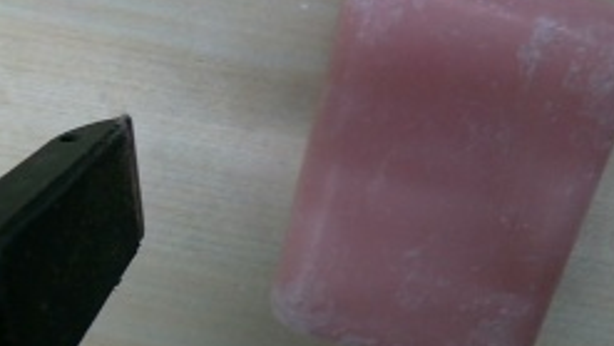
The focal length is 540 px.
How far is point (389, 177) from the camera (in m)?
0.095
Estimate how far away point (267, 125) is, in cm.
12.8
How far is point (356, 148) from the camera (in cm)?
9.5
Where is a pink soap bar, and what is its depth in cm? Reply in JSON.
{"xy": [458, 163], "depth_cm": 9.3}
